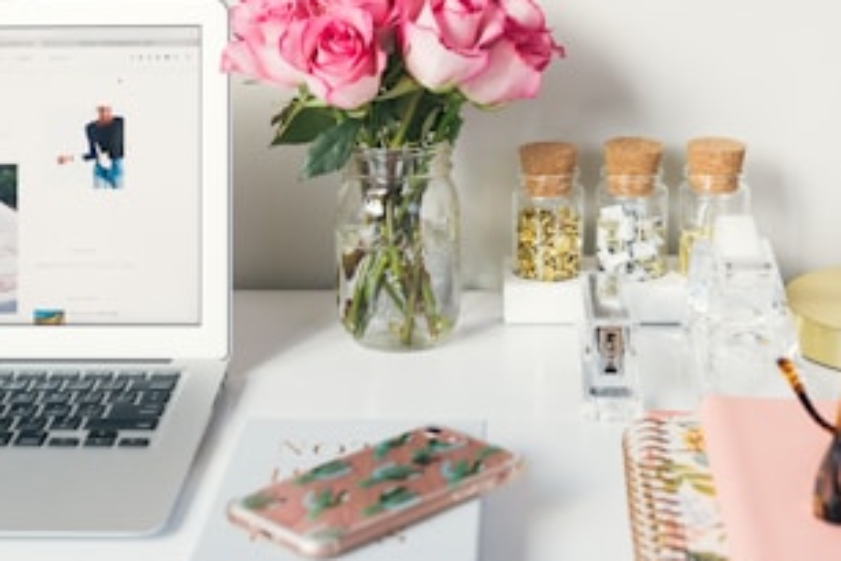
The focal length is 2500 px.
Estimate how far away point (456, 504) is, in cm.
118.4
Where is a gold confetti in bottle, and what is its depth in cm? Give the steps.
Location: (549, 214)
Opposite edges: (546, 280), (549, 143)
Apparent size = √((549 - 546)² + (280 - 143)²) = 137 px
Physical size ≈ 8.1 cm
Depth = focal length × physical size / apparent size = 2500 × 8.1 / 137 = 147.8 cm
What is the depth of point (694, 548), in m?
1.158
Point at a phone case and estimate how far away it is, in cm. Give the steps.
Location: (373, 491)
Opposite edges: (236, 524), (513, 452)
Apparent size = √((513 - 236)² + (524 - 452)²) = 286 px
Physical size ≈ 13.5 cm
Depth = focal length × physical size / apparent size = 2500 × 13.5 / 286 = 118.0 cm
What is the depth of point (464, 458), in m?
1.213
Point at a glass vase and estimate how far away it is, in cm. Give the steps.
Location: (398, 247)
Opposite edges: (398, 149), (398, 348)
Apparent size = 348 - 149 = 199 px
Physical size ≈ 11.4 cm
Depth = focal length × physical size / apparent size = 2500 × 11.4 / 199 = 143.2 cm
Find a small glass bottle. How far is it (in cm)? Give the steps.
Location: (631, 212)
Opposite edges: (614, 294), (634, 138)
Apparent size = √((634 - 614)² + (294 - 138)²) = 157 px
Physical size ≈ 9.3 cm
Depth = focal length × physical size / apparent size = 2500 × 9.3 / 157 = 148.1 cm
